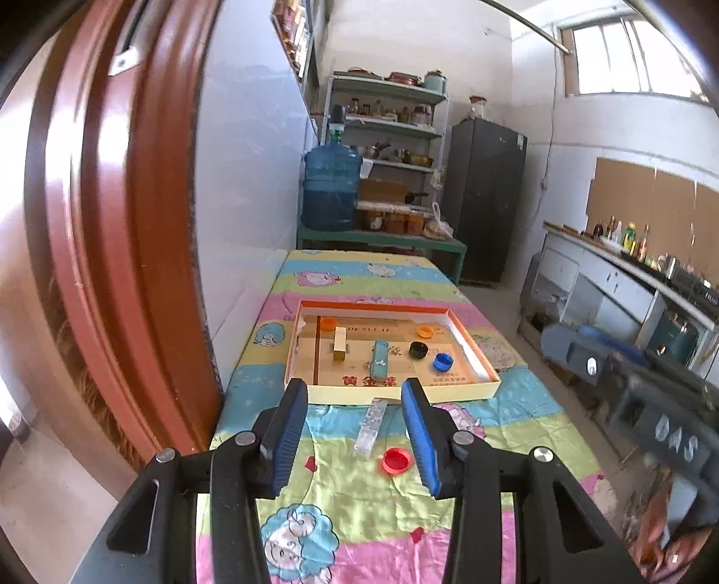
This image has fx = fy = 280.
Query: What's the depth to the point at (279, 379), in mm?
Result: approx. 366 millimeters
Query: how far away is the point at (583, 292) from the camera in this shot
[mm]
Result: approx. 1145 millimeters
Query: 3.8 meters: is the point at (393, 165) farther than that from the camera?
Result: no
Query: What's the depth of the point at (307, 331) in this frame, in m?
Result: approx. 0.475 meters
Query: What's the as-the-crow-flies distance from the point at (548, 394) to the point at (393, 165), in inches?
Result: approx. 82.1 inches
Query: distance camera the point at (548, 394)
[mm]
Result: approx. 376 millimeters
